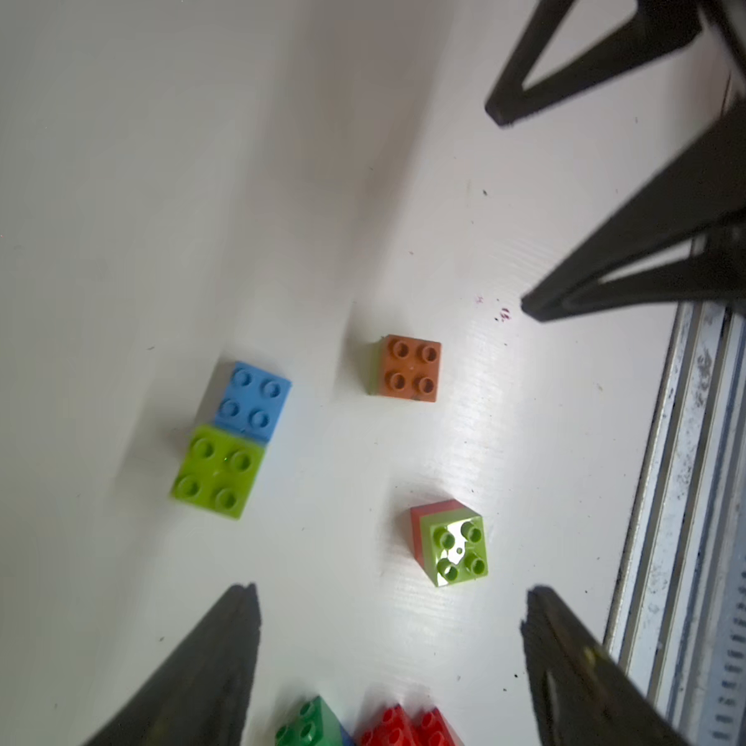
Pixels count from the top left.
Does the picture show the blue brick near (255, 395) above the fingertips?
yes
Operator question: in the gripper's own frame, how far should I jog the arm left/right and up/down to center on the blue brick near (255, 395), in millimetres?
left: 73 mm; down: 23 mm
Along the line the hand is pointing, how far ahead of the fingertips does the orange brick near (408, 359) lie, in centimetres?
16 cm
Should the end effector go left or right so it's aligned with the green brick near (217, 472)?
left
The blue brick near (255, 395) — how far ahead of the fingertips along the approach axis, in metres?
0.13 m
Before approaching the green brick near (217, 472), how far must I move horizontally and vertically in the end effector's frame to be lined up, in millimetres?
left: 76 mm; down: 30 mm
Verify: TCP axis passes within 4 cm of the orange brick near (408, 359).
yes
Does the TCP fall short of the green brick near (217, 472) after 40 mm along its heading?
yes
